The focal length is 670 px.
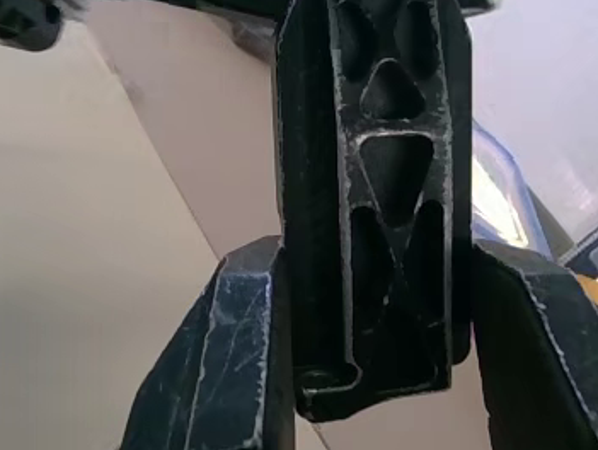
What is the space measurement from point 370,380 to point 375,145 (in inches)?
1.21

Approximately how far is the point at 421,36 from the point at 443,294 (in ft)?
0.111

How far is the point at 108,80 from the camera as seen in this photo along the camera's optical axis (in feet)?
1.452

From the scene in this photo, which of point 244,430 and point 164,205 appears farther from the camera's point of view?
point 164,205

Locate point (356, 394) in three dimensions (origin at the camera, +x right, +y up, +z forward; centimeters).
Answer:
(0.8, -2.2, 8.9)

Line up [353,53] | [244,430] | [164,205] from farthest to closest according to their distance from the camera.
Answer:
[164,205] > [353,53] > [244,430]

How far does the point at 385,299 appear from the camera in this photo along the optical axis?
0.284 feet

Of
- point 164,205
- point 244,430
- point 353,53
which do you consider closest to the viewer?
point 244,430

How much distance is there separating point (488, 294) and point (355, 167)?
0.075 ft

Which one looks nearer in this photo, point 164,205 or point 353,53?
point 353,53

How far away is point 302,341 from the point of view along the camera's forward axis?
89mm

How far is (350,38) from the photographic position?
8.4cm

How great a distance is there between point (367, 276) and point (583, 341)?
29 mm

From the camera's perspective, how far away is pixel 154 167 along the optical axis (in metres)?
0.414

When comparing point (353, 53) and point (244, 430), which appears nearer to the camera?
point (244, 430)

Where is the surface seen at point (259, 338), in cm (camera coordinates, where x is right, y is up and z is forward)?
(-0.4, -1.1, 6.9)

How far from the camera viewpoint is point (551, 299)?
0.072 metres

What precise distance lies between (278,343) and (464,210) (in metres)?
0.032

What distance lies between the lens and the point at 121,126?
0.419 m

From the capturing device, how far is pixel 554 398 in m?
0.065

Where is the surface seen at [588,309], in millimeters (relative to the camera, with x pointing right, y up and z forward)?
(31, -9, 71)

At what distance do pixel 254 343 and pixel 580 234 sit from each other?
738 mm

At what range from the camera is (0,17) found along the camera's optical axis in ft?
0.395
